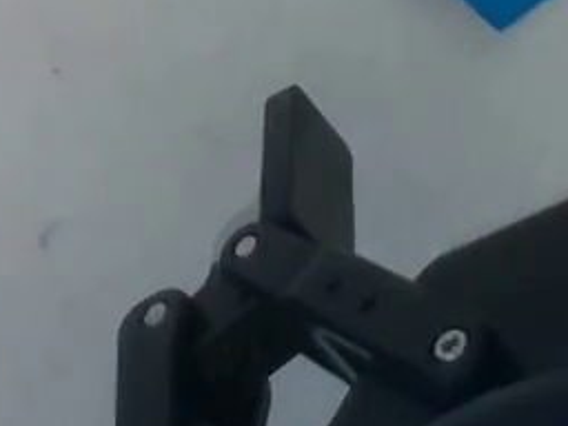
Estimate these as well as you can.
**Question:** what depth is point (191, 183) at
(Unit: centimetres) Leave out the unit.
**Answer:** 47.6

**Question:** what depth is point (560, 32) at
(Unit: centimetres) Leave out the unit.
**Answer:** 42.1

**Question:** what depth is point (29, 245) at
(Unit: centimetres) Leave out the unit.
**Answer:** 50.3

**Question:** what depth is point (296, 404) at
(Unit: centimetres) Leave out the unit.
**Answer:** 53.4

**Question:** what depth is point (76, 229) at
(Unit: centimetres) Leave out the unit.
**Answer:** 49.5

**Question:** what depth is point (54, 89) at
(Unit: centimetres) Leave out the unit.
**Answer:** 46.0

